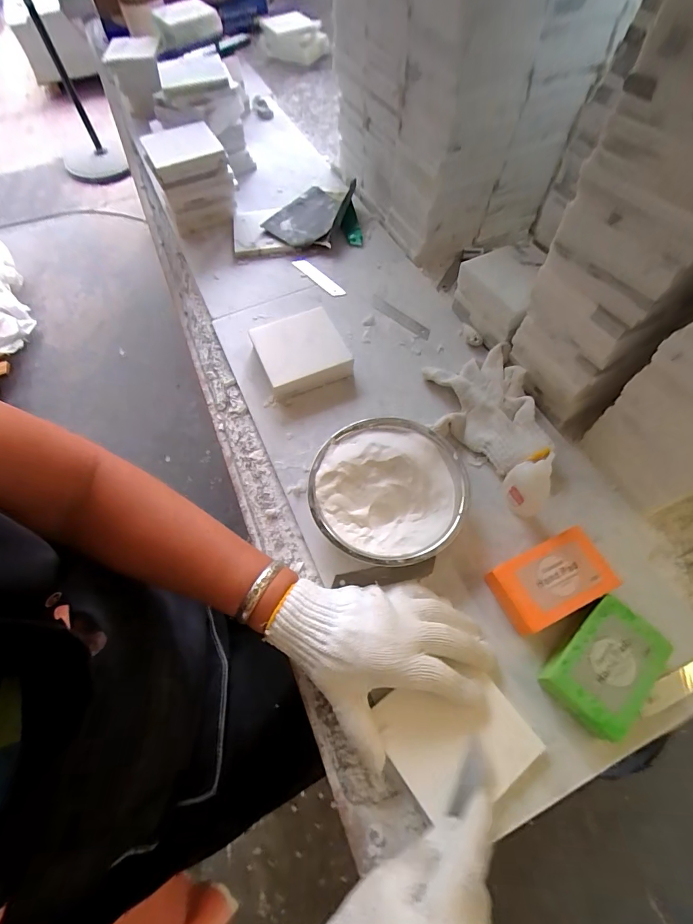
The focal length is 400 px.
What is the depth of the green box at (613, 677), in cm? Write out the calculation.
Edge pixels: (653, 626), (574, 719)
Physical span ≈ 9.9 cm
Span in pixels = √((653 - 574)² + (719 - 626)²) = 122 px
Distance from the camera = focal length × physical span / span in pixels = 400 × 9.9 / 122 = 32.5 cm
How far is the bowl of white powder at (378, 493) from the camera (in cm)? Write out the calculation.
Edge pixels: (307, 493), (468, 493)
Physical span ≈ 16.2 cm
Span in pixels = 468 - 307 = 161 px
Distance from the camera = focal length × physical span / span in pixels = 400 × 16.2 / 161 = 40.2 cm
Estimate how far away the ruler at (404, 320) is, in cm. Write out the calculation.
Edge pixels: (372, 299), (429, 337)
Physical span ≈ 9.2 cm
Span in pixels = √((429 - 372)² + (337 - 299)²) = 69 px
Distance from the camera = focal length × physical span / span in pixels = 400 × 9.2 / 69 = 53.3 cm
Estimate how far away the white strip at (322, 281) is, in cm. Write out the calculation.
Edge pixels: (295, 260), (342, 296)
Physical span ≈ 8.8 cm
Span in pixels = √((342 - 295)² + (296 - 260)²) = 59 px
Distance from the camera = focal length × physical span / span in pixels = 400 × 8.8 / 59 = 59.7 cm
